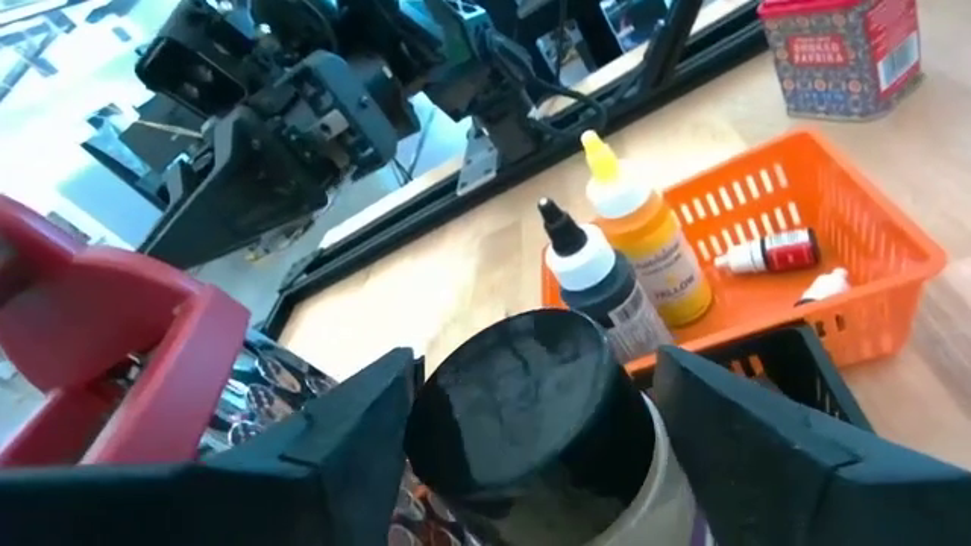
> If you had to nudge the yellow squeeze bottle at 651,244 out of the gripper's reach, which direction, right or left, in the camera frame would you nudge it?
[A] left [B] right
[B]
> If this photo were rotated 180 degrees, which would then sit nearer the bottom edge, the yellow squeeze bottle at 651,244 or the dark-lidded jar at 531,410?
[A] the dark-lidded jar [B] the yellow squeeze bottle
[B]
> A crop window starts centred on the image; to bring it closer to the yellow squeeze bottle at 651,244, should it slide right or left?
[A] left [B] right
[B]
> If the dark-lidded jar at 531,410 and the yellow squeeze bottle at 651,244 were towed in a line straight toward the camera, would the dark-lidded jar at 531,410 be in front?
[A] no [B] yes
[B]
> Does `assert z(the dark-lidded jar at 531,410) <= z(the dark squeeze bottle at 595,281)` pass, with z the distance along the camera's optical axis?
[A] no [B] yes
[B]
